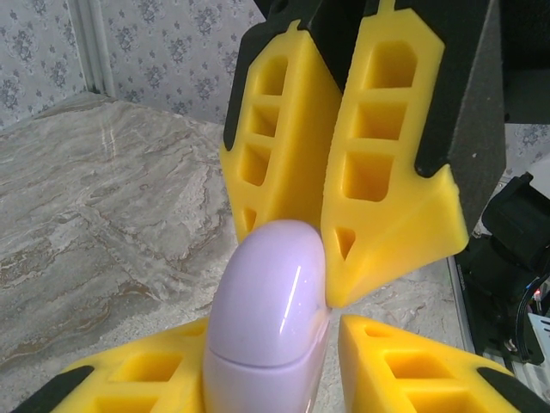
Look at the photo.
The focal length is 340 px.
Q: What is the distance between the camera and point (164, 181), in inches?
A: ~19.6 inches
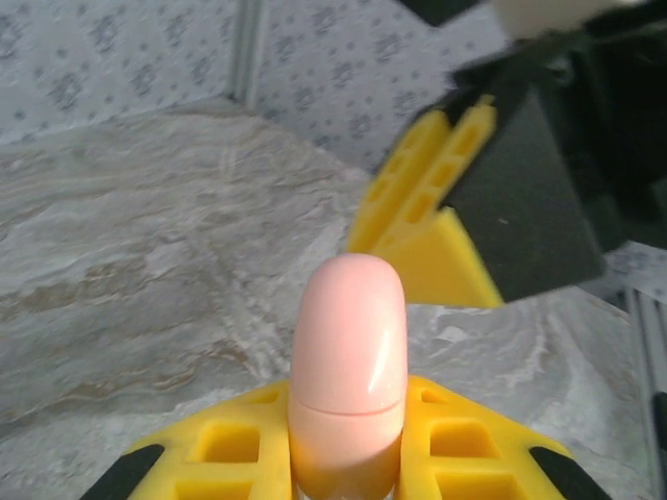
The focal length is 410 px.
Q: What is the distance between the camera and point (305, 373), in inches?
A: ~2.5 inches
